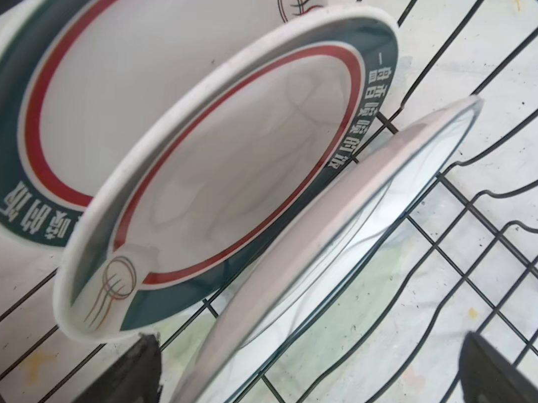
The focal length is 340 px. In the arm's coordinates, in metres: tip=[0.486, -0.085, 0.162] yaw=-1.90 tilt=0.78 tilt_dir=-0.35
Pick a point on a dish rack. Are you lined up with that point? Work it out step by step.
Dish rack: at (531, 253)
Where the gripper would land if it went straight down: (304, 313)
Error right in the picture: about 0.169 m
Error up in the picture: about 0.037 m
Picture right, in the arm's axes = (cos(yaw), sin(yaw)) = (cos(-1.90), sin(-1.90)) = (-0.323, -0.946)
Picture up, in the arm's axes = (-sin(yaw), cos(yaw)) = (0.946, -0.323)
Move = error right * picture right + error up * picture up = 0.169 * (-0.323, -0.946) + 0.037 * (0.946, -0.323) = (-0.020, -0.172) m
Goal = tip + move = (0.486, -0.085) + (-0.020, -0.172) = (0.466, -0.257) m
Length of the move = sqrt((-0.020)^2 + (-0.172)^2) = 0.173 m
Lined up (within 0.02 m)? 0.173 >= 0.02, so no
